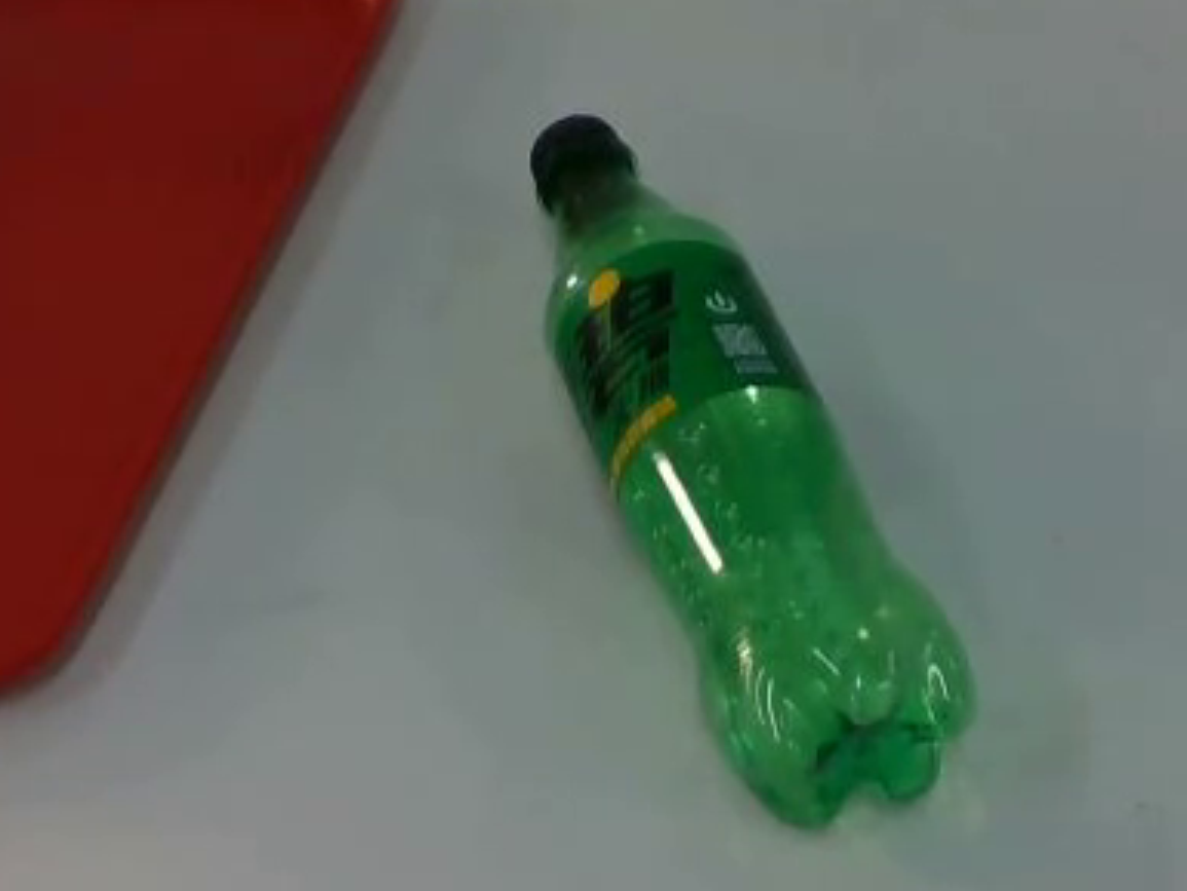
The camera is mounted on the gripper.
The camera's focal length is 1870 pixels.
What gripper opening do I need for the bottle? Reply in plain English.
Close to 57 mm.
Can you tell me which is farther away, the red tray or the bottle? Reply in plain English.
The red tray is further away.
